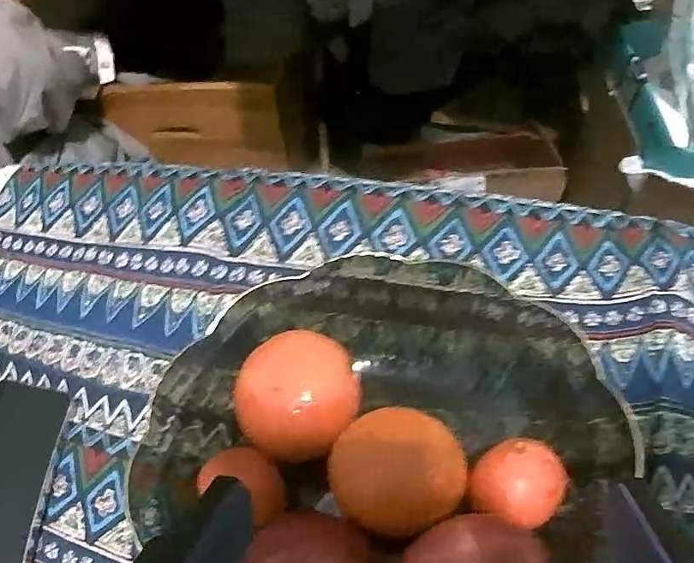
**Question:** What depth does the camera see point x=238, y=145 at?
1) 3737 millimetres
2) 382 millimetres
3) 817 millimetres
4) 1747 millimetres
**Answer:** 3)

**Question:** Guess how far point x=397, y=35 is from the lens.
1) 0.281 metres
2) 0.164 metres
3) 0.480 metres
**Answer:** 3)

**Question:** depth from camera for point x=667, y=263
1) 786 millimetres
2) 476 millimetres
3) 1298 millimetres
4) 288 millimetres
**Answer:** 4)

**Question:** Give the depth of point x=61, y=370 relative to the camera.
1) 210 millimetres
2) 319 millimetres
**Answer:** 2)

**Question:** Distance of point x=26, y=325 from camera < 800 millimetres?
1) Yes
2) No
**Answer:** 1)

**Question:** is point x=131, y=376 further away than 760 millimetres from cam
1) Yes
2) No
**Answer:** 2)

